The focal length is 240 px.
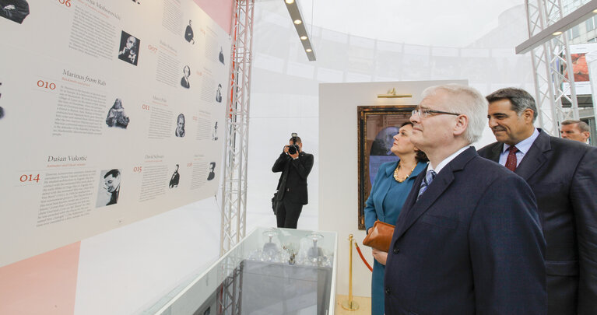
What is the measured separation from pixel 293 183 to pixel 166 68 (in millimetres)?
2358

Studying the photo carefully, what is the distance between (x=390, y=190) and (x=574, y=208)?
1.05m

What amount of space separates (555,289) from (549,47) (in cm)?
540

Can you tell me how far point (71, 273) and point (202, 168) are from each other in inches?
61.2

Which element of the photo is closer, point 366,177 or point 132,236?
point 132,236

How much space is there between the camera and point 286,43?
243 inches

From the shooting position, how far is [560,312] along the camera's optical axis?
1.39 metres

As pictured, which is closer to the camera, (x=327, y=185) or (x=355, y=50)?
(x=327, y=185)

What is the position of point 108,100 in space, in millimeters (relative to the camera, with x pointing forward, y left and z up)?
(1760, 1418, 424)

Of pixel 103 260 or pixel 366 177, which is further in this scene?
pixel 366 177

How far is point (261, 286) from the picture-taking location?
1748mm

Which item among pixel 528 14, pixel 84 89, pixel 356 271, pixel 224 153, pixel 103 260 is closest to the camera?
pixel 84 89

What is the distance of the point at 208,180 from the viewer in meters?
3.31

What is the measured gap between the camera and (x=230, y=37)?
3.56 metres

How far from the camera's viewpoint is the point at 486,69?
5.90 metres

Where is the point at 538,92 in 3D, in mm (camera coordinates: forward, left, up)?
(4707, -4786, 1305)

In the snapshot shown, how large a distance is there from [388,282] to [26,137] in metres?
2.05

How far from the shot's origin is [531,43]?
3.48 metres

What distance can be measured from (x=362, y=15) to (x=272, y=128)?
12.5 feet

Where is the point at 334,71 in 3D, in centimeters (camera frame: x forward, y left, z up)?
(623, -95, 226)

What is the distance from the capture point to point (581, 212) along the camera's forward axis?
1.29m

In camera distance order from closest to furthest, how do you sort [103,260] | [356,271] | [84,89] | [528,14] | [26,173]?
[26,173] < [84,89] < [103,260] < [356,271] < [528,14]

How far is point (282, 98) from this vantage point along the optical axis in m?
5.96
